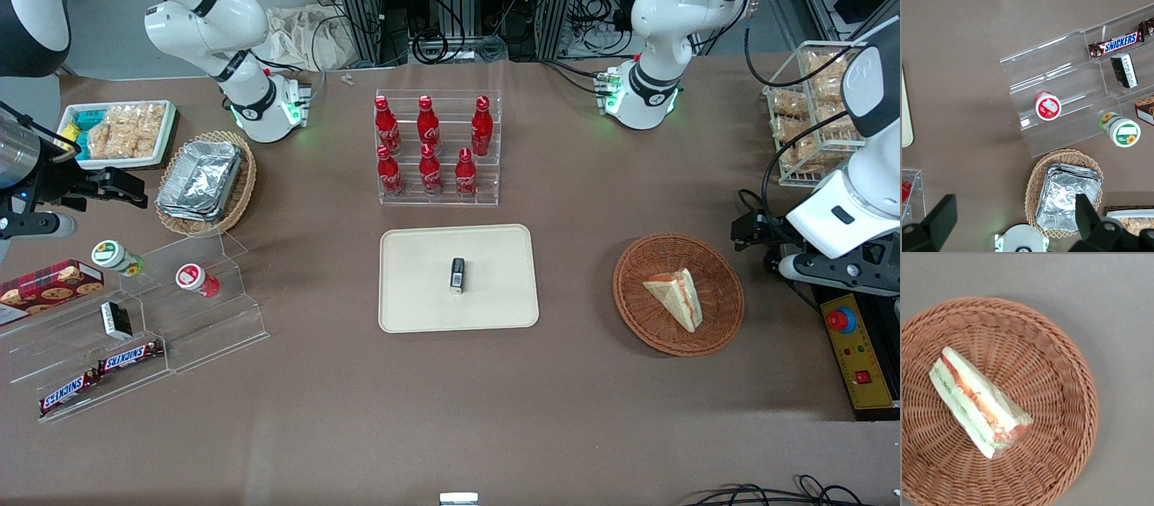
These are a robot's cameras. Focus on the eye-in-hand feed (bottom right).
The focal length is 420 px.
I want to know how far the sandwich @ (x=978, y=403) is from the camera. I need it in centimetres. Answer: The sandwich @ (x=978, y=403) sits about 45.8 centimetres away.
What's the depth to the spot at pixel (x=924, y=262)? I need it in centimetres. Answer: That's 53.2 centimetres.
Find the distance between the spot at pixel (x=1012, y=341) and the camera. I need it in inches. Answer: I'd say 21.3 inches.
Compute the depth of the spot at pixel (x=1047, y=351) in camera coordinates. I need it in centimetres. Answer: Roughly 53.4 centimetres from the viewpoint.
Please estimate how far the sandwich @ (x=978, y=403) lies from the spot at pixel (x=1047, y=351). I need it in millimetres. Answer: Best guess: 127 millimetres.
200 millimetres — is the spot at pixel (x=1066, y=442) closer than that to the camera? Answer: nope
